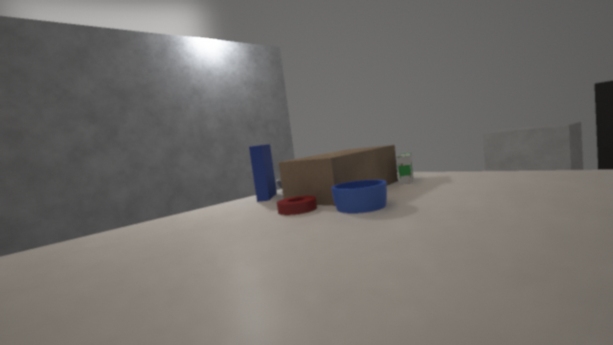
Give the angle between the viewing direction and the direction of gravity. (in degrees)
85
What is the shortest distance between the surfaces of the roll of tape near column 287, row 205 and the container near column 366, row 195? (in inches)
1.4
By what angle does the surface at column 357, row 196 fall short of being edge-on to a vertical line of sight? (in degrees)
4
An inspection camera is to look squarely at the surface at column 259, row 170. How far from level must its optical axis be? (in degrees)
1
